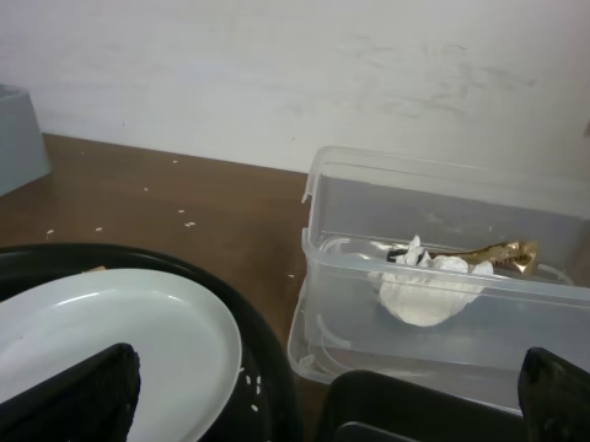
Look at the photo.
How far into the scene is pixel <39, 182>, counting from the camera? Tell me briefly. Approximately 52.5cm.
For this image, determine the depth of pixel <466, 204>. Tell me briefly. 42.1cm.
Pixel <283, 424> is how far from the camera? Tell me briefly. 24.9cm.
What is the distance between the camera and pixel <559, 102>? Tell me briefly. Roughly 51.8cm from the viewpoint.
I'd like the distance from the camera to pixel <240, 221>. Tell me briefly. The depth is 48.6cm.
